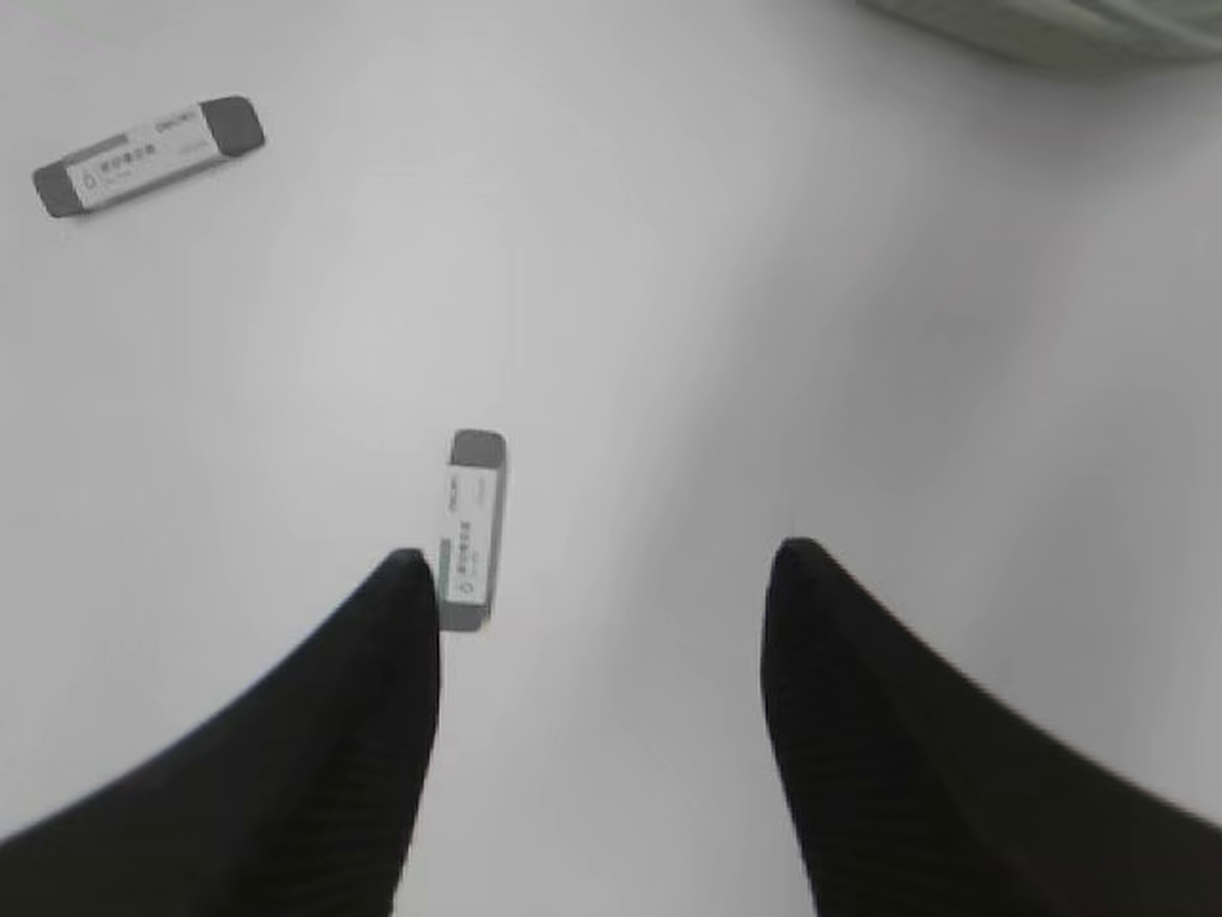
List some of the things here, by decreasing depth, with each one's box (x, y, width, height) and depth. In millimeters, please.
gray and white eraser: [437, 430, 71, 202]; 286 mm
gray and white eraser: [32, 96, 233, 122]; 267 mm

